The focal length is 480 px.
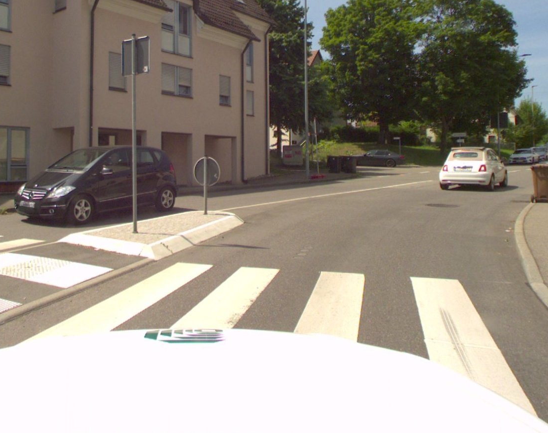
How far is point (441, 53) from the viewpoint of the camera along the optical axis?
1773 inches

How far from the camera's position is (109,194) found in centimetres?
952

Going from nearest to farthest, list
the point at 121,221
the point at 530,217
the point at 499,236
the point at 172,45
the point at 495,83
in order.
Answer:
1. the point at 499,236
2. the point at 121,221
3. the point at 530,217
4. the point at 172,45
5. the point at 495,83

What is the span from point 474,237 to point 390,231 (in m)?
1.26

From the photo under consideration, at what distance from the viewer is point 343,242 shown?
324 inches

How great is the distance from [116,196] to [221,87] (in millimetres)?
12889

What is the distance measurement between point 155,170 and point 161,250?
14.3 feet

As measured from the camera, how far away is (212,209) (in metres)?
11.9

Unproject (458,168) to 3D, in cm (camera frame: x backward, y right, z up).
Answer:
(-1794, 606, 173)

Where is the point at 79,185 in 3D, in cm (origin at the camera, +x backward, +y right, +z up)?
(-908, -389, 57)

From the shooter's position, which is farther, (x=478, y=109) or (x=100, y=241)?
(x=478, y=109)

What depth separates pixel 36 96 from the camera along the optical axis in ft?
50.4

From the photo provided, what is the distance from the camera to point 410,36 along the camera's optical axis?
44.5 meters

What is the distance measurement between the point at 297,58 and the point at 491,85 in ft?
77.1

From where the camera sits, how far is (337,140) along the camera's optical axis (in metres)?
53.0

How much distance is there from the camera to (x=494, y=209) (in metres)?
12.5

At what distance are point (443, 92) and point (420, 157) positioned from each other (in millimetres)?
6855

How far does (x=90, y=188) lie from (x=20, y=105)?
818 centimetres

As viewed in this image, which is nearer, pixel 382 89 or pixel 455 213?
pixel 455 213

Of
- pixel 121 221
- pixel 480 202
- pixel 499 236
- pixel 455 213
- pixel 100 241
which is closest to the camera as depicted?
pixel 100 241

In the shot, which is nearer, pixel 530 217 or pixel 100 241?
pixel 100 241

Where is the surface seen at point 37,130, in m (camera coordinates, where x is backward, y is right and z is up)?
(-15.55, -8.32, 2.92)

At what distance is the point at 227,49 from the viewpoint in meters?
21.5
